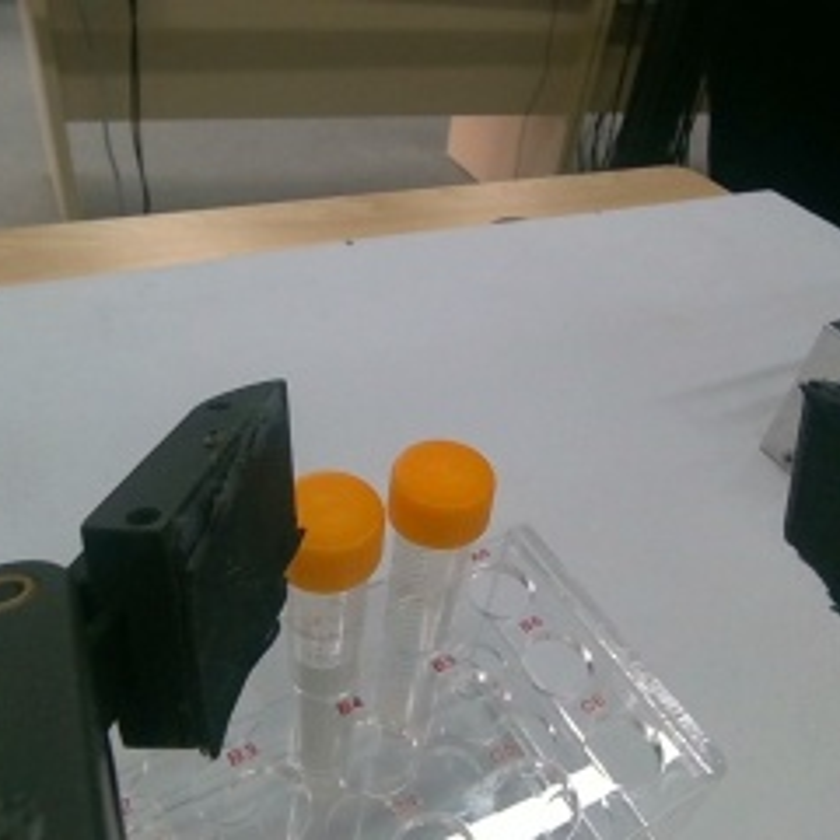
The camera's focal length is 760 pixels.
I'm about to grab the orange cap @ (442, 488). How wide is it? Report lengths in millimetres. 20 millimetres.
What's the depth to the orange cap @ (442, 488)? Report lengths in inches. 5.8 inches.
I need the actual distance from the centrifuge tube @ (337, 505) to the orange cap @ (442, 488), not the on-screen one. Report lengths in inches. 0.8 inches.
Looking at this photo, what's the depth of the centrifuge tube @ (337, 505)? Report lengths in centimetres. 13.9 centimetres.
